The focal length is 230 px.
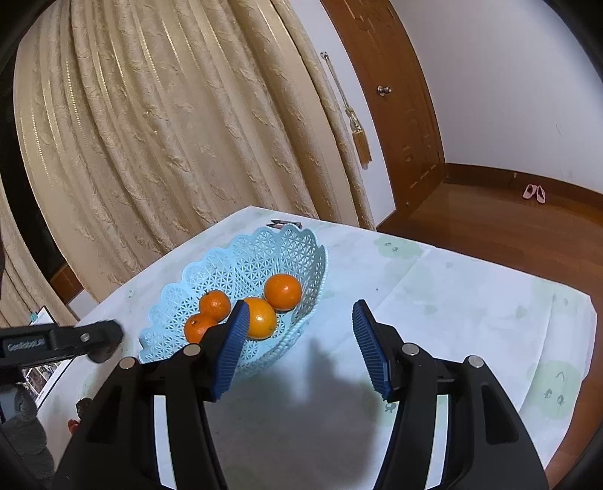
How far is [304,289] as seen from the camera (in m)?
0.230

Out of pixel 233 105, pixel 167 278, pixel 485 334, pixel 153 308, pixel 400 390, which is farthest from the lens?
pixel 233 105

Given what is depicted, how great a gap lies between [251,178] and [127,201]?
459mm

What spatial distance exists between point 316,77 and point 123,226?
91.6cm

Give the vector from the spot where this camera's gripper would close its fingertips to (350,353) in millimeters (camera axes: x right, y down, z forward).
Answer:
(40, 47, 36)

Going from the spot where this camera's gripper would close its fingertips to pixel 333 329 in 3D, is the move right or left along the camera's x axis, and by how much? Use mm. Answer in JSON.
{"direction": "right", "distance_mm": 29}

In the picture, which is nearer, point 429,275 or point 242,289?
point 429,275

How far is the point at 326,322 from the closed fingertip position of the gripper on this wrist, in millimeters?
83

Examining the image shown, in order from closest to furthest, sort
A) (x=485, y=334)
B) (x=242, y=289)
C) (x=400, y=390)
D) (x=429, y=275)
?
(x=400, y=390) → (x=485, y=334) → (x=429, y=275) → (x=242, y=289)

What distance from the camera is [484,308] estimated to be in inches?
5.49

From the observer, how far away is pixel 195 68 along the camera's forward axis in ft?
1.886

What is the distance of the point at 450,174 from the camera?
190.3cm

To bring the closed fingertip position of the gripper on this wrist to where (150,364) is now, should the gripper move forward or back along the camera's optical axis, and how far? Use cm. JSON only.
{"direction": "back", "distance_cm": 6.1}

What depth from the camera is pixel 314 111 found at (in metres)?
0.803

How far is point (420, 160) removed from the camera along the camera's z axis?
1608 millimetres

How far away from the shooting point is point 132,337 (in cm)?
29.4

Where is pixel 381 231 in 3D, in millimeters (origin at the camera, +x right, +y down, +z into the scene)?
(546, -104, 1461)

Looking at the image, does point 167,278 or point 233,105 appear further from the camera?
point 233,105

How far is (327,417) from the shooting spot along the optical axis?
12.6 cm

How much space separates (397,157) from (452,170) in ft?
3.163

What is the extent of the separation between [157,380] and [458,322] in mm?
195

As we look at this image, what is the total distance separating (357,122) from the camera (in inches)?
42.97

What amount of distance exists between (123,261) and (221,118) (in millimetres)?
572

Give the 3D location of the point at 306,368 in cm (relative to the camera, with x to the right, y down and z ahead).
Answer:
(0.6, 9.7, 16.8)

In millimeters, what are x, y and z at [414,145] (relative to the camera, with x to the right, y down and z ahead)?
(908, -793, 1526)

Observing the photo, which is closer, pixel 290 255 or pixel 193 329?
pixel 193 329

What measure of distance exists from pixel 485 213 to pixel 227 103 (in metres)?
1.819
